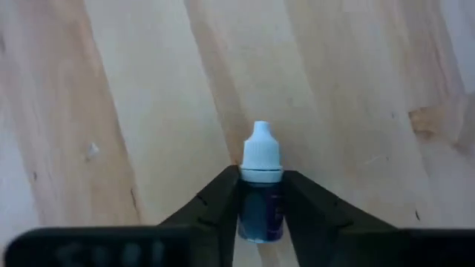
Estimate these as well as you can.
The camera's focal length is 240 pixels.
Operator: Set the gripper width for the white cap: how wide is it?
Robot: 14 millimetres
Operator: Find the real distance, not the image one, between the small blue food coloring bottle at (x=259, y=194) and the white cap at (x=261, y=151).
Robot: 17 millimetres
